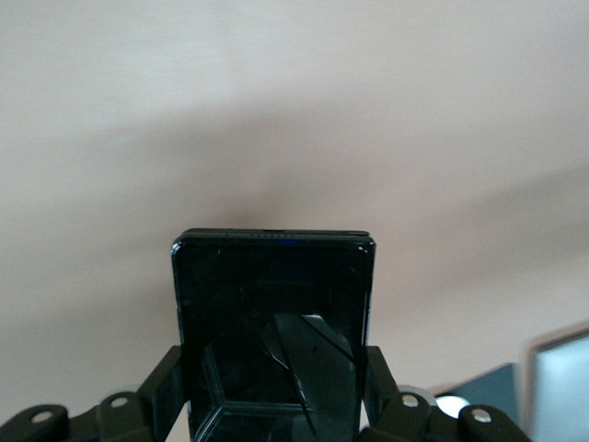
Operator: what depth is the black phone located at <273, 322> at
No need to be exact.
Robot: about 146 mm
Operator: Compute the depth difference, the point at <547, 399> minus the point at <125, 170>. No need to be exact.
Robot: about 205 mm
Operator: Is the point at <49, 19> further back in the scene than the point at <96, 299>? Return a boolean.
Robot: false
Operator: How far does the point at <128, 290> lie from the point of view of this shot? No need to be exact.
Robot: about 309 mm
